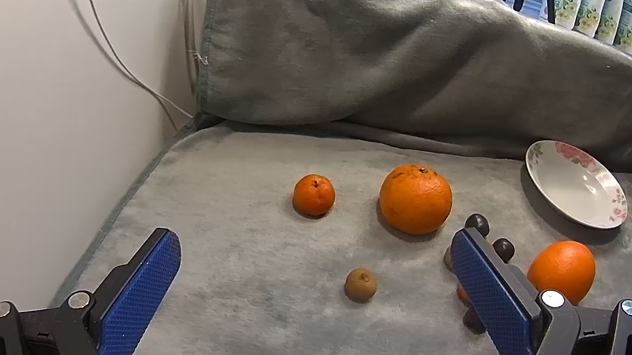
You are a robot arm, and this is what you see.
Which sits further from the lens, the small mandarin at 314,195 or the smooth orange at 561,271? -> the small mandarin
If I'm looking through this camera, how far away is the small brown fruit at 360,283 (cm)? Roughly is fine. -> around 24 cm
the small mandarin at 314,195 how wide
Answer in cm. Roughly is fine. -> around 4 cm
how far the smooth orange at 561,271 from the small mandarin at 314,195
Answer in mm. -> around 244 mm
